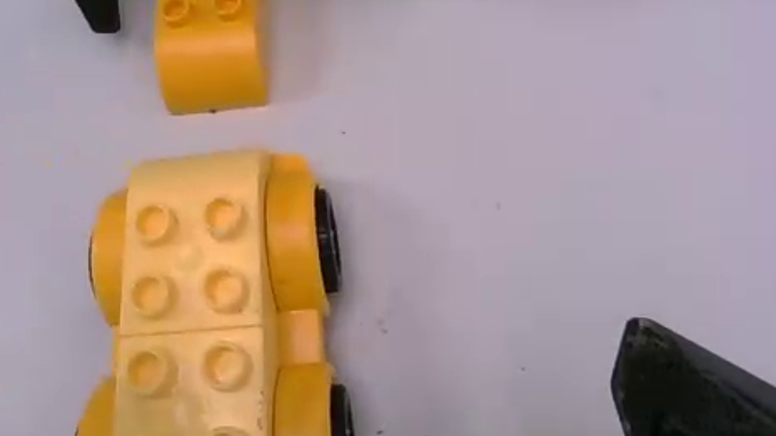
how much further forward from fingertips to the yellow block at <209, 12>
12.2 centimeters
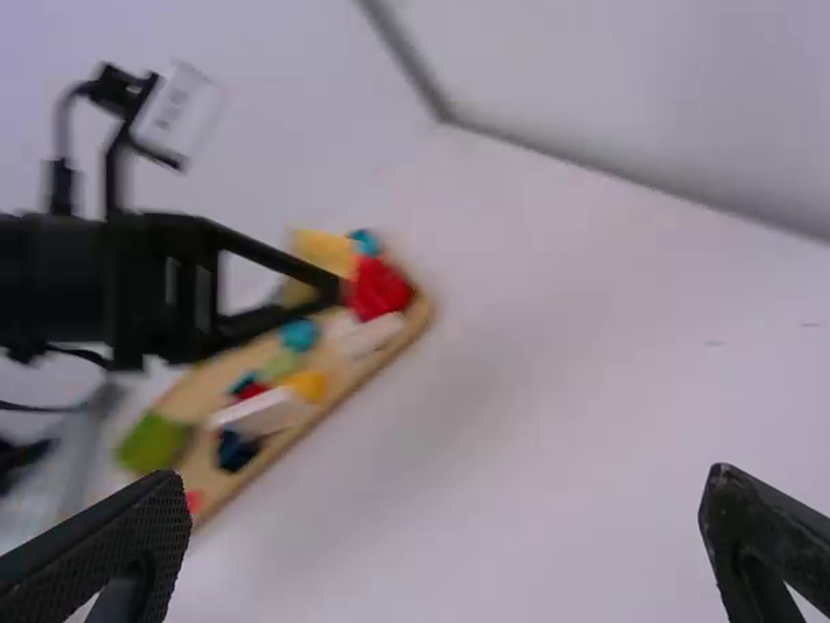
how much further forward from fingertips to the small yellow block at <310, 383>
34.3 centimeters
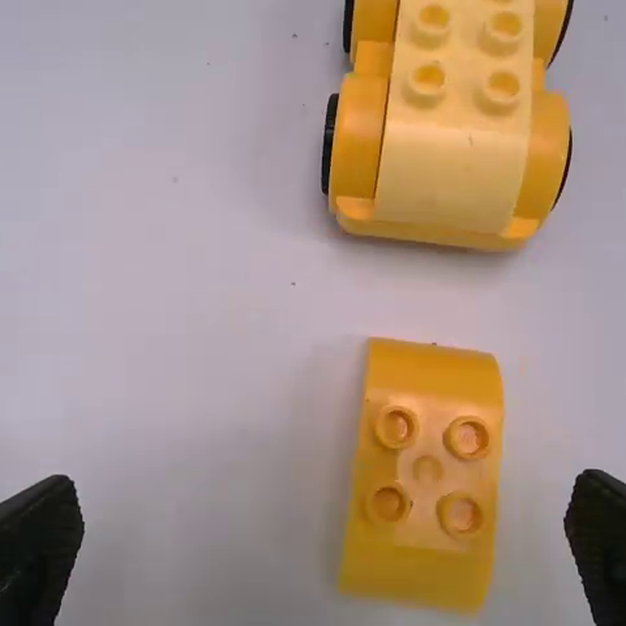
how much further forward from fingertips to the studded yellow block at <425, 466>
1.6 centimeters
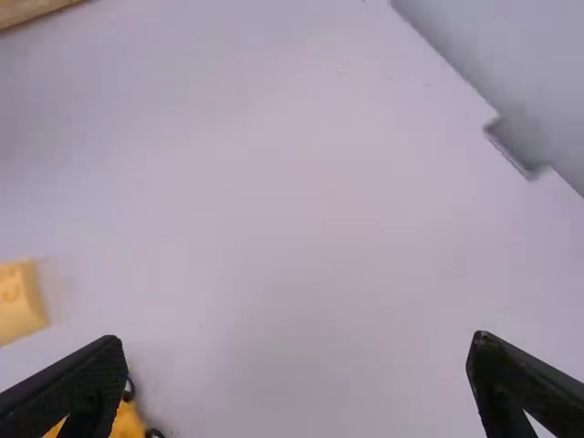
how much further forward from fingertips to the small yellow block at <23, 318>
10.7 centimeters
